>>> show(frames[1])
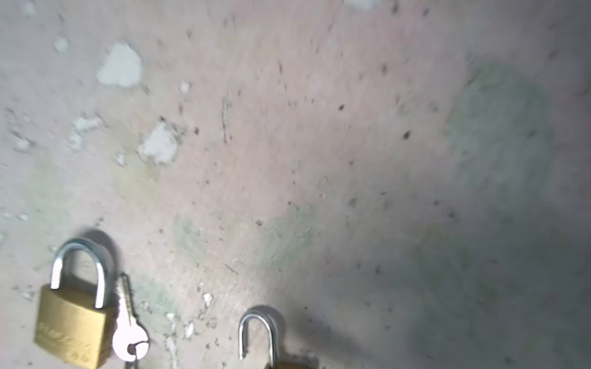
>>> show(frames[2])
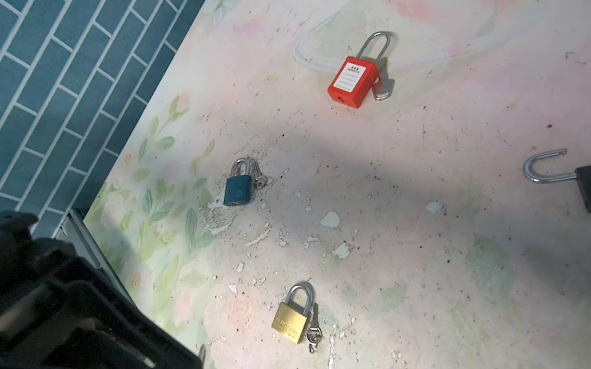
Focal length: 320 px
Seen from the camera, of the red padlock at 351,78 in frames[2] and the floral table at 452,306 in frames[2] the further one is the red padlock.
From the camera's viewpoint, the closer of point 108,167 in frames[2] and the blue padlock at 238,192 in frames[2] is the blue padlock at 238,192 in frames[2].
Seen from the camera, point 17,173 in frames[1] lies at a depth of 145 millimeters.
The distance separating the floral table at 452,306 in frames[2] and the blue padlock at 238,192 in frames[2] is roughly 263 millimeters.
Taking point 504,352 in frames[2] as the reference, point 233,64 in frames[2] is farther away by 296 millimeters.
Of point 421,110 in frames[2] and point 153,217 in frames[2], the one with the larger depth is point 153,217 in frames[2].
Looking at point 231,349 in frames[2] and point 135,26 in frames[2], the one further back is point 135,26 in frames[2].
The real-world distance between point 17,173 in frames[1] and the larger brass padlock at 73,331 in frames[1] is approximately 76 millimeters.
